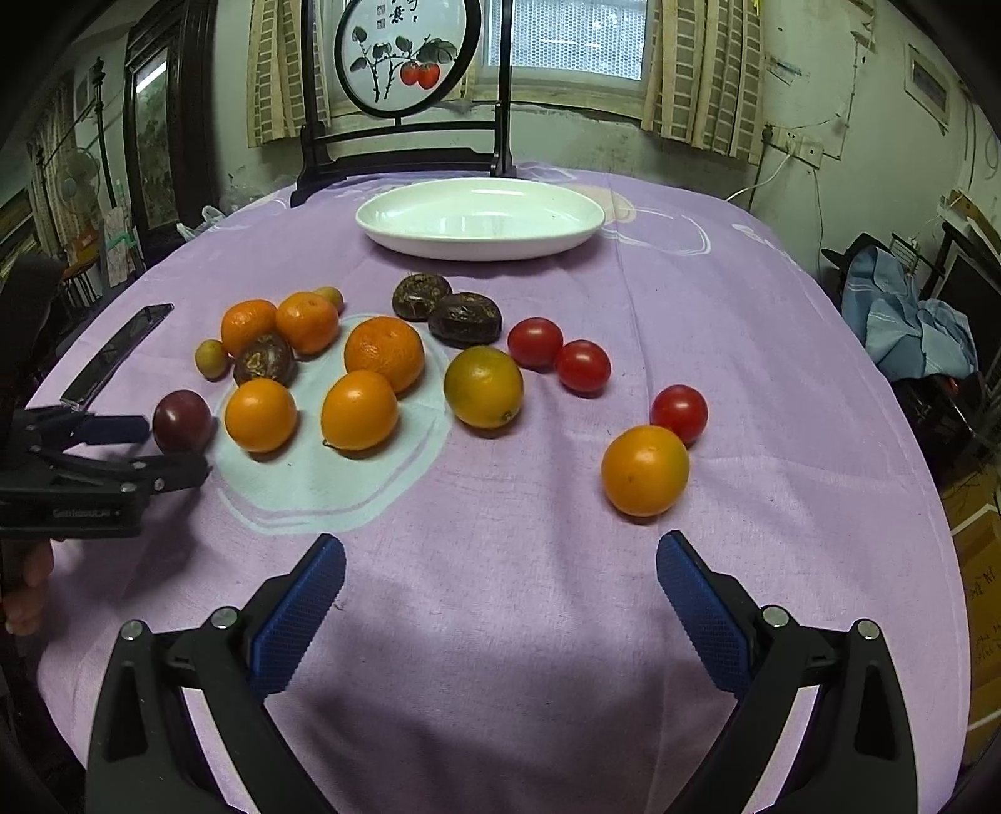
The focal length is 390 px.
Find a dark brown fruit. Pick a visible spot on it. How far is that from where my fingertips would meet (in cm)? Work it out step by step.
Where the fingertips would meet: pixel (506, 533), depth ≈ 12.9 cm
Dark brown fruit: pixel (463, 320), depth ≈ 22.0 cm
Ahead = object depth - fingertip depth = 22.0 - 12.9 = 9.1 cm
Right of the fingertips ≈ -2.4 cm
Down from the fingertips ≈ -9.9 cm
Straight-line distance = sqrt(ahead^2 + right^2 + down^2) = sqrt(9.1^2 + (-2.4)^2 + (-9.9)^2) = 13.7 cm
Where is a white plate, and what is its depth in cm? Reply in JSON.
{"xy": [453, 218], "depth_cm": 38.8}
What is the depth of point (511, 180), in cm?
43.0
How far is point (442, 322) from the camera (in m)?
0.224
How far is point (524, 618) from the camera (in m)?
0.128
